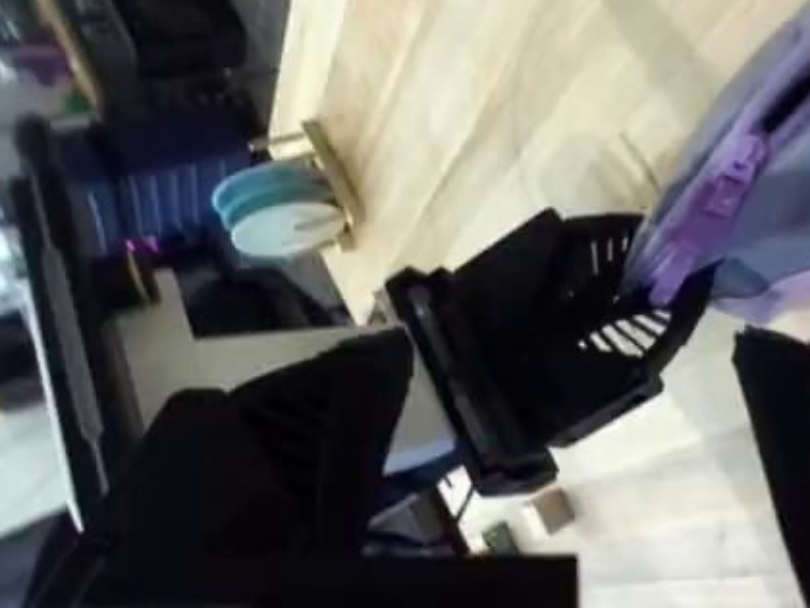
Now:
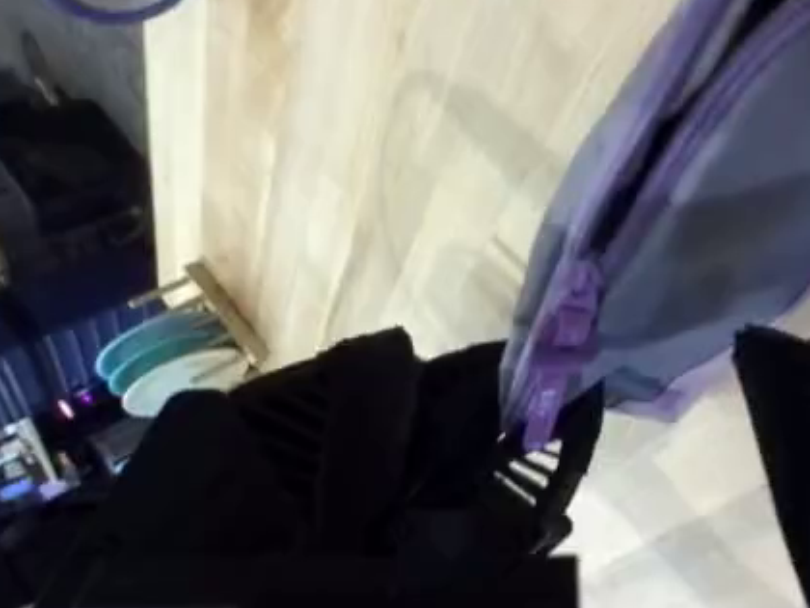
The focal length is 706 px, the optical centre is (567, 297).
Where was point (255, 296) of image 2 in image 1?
[365, 160]
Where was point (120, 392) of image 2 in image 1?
[230, 228]
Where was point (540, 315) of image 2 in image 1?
[696, 182]
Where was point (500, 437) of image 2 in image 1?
[615, 299]
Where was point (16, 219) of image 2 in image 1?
[117, 59]
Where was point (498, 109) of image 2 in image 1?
[658, 8]
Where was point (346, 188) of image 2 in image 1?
[483, 66]
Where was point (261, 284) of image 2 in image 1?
[373, 149]
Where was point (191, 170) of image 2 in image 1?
[328, 29]
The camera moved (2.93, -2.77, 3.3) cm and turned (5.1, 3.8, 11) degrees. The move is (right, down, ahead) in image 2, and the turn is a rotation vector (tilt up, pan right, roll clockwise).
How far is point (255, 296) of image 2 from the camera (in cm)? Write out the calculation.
Match in image 1: (365, 160)
Lens distortion: small
With the camera's turn undone = (365, 160) rotated by (-5.1, -3.8, -11) degrees = (299, 267)
Parallax in x = 299 - 255 = 44 px
Pixels from centre = 299 - 567 = -268 px
Depth = (focal length * move right - pixels from centre * move ahead) / parallax = (706 * 2.93 - (-268) * 3.3) / 44 = (2068.58 - (-884.4)) / 44 = 2952.98 / 44 = 67.1 cm
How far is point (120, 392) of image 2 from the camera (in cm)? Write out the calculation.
Match in image 1: (230, 228)
Lens distortion: small
With the camera's turn undone = (230, 228) rotated by (-5.1, -3.8, -11) degrees = (170, 362)
Parallax in x = 170 - 120 = 50 px
Pixels from centre = 170 - 567 = -397 px
Depth = (focal length * move right - pixels from centre * move ahead) / parallax = (706 * 2.93 - (-397) * 3.3) / 50 = (2068.58 - (-1310.1)) / 50 = 3378.68 / 50 = 67.6 cm
